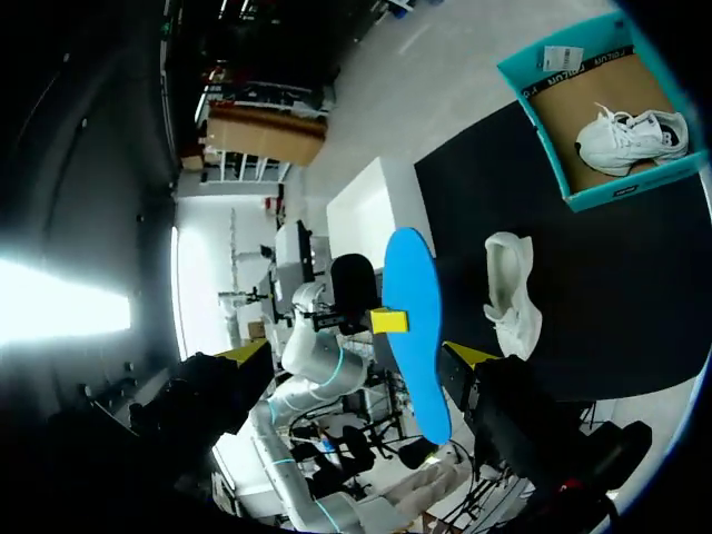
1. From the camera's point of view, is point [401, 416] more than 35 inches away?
yes
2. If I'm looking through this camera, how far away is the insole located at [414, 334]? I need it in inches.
8.7 inches
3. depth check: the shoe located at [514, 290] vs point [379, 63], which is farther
point [379, 63]
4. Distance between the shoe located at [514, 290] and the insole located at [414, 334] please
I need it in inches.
10.8 inches
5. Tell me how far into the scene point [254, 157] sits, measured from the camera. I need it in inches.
166.5 inches
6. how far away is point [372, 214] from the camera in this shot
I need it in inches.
26.3 inches
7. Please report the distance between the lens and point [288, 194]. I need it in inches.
184.1 inches
